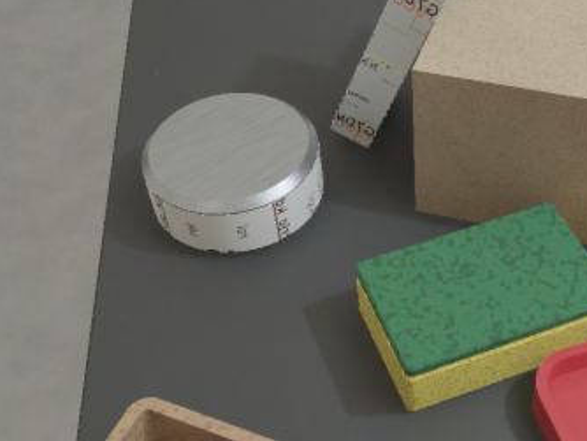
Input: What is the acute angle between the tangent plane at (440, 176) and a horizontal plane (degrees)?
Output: 90 deg
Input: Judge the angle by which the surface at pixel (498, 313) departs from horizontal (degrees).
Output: 0 deg
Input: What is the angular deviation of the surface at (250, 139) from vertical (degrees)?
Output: 90 deg
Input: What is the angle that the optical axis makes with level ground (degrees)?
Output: 46 deg
